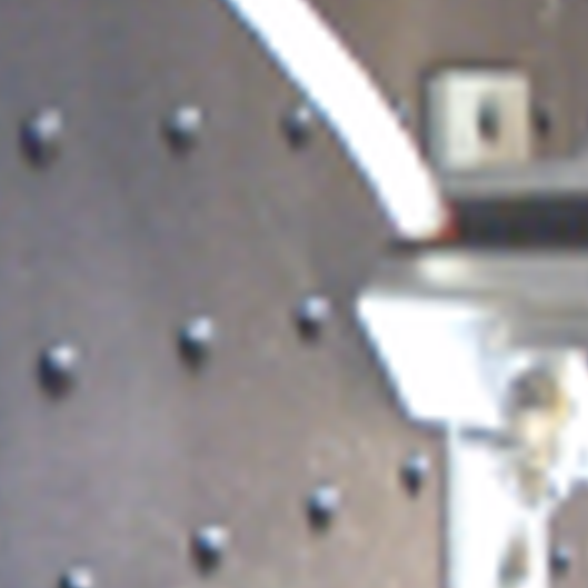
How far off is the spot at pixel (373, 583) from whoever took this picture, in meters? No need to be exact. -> 0.19 m from the camera.
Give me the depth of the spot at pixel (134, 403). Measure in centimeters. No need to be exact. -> I'd estimate 15 cm.
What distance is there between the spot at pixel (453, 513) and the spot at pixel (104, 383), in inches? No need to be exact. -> Roughly 3 in.
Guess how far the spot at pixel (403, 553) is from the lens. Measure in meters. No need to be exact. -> 0.19 m.
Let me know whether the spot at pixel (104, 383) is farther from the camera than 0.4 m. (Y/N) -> N
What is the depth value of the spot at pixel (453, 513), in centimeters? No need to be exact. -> Somewhere near 20 cm.
